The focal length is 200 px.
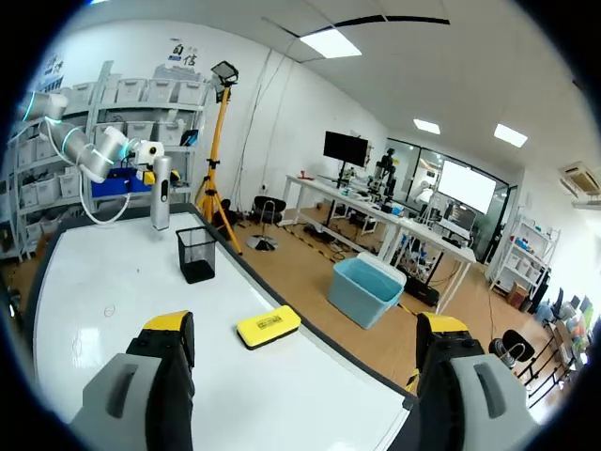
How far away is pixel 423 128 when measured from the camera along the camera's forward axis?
369.5 cm

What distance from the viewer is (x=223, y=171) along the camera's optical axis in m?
2.446

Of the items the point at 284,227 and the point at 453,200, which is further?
the point at 284,227

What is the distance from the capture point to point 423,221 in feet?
7.166

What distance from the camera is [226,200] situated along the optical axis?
2.128 m

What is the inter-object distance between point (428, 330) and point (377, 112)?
516.7cm

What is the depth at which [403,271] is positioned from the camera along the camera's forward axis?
7.402 ft

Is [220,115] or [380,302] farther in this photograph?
[220,115]

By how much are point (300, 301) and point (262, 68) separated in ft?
9.683

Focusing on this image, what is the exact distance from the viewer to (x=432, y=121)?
3121mm

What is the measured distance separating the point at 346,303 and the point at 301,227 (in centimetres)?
167.5

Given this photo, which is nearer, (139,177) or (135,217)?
(139,177)

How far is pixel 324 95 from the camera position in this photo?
3.037 metres

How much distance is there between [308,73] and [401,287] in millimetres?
3395

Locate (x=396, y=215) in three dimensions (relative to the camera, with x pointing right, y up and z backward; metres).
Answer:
(0.903, 0.142, -1.810)

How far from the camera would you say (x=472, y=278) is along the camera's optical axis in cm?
263.5

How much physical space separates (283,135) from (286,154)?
12.96 inches

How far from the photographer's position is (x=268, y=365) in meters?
0.251

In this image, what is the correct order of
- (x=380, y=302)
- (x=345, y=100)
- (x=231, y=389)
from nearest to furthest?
(x=231, y=389) → (x=380, y=302) → (x=345, y=100)

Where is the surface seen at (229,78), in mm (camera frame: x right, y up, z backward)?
(-741, 1481, -1410)

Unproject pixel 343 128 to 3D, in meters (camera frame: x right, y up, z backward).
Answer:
(0.804, 2.161, -3.764)

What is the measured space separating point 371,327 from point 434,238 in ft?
3.028

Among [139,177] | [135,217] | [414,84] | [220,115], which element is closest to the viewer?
[139,177]
